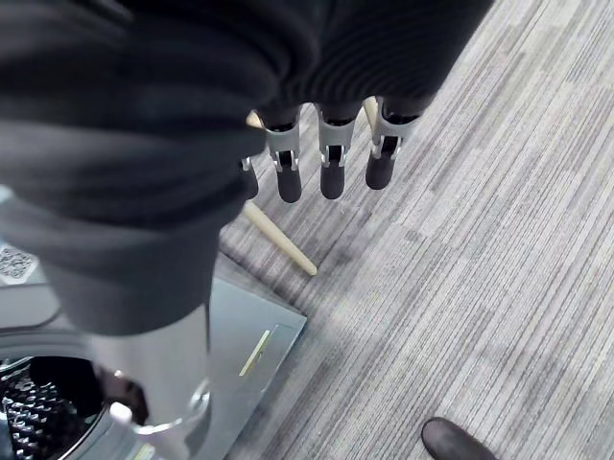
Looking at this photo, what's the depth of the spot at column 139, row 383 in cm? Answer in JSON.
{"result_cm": 8.2}
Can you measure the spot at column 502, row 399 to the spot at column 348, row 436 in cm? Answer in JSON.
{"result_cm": 25.3}
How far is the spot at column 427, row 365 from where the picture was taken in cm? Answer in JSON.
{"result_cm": 52.8}
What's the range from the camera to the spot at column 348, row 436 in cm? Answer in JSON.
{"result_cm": 52.6}
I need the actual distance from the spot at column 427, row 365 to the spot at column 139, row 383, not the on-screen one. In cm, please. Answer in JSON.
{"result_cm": 55.1}
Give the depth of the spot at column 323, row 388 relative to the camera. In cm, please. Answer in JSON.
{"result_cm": 57.1}
